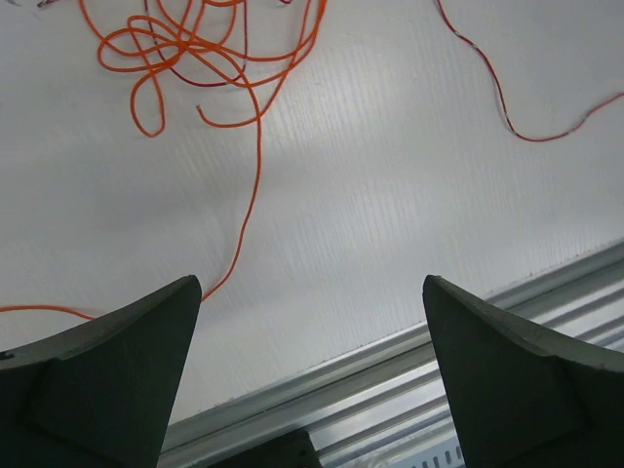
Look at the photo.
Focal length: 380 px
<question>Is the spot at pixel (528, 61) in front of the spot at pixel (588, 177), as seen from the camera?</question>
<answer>Yes</answer>
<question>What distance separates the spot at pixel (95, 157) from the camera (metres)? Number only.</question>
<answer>0.212</answer>
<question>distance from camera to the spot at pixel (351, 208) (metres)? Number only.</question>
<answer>0.254</answer>
